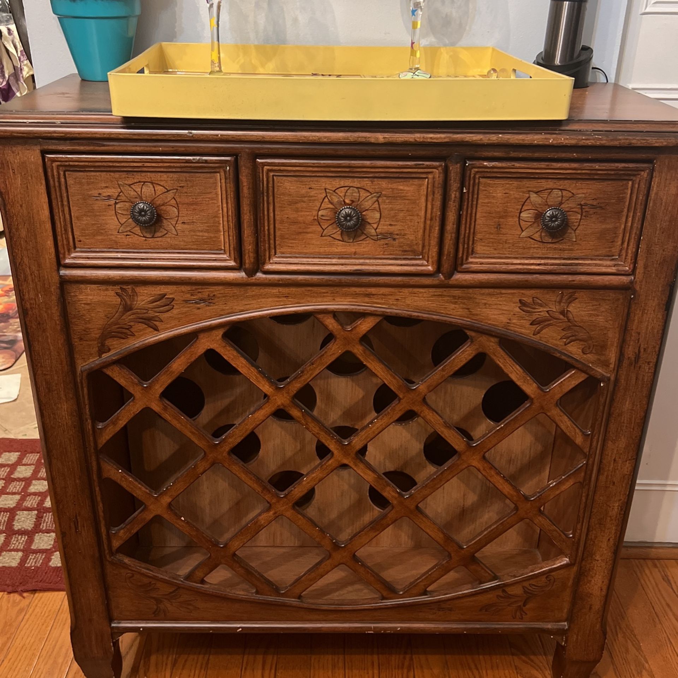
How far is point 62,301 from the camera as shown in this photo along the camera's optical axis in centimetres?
91

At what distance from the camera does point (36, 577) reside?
1.41 m

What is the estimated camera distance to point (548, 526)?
3.52 ft

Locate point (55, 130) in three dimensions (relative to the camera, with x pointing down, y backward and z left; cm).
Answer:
(-25, -82, 34)

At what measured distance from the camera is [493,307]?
3.07 feet

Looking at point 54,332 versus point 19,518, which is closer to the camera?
point 54,332

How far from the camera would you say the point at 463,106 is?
833mm

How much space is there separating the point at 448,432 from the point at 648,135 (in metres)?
0.48

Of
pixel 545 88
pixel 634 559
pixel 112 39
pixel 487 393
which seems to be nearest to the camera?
pixel 545 88

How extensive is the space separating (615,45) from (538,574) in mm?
894

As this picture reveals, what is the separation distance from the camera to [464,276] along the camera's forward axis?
915mm

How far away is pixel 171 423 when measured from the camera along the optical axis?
1.01 meters

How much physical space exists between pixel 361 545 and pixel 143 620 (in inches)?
14.9

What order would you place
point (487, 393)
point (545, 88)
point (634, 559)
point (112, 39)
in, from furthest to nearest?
point (634, 559) → point (487, 393) → point (112, 39) → point (545, 88)

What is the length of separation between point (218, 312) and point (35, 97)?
0.38 m

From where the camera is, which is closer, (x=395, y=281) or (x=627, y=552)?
(x=395, y=281)

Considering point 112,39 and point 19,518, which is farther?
point 19,518

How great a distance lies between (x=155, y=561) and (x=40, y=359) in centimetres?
50

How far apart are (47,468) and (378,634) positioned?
0.69 meters

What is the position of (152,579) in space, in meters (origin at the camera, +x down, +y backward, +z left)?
(0.38, -1.08, 0.29)

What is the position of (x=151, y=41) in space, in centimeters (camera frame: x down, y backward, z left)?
(-51, -117, 32)

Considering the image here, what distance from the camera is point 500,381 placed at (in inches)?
47.7

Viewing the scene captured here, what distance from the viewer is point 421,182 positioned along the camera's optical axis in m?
0.87
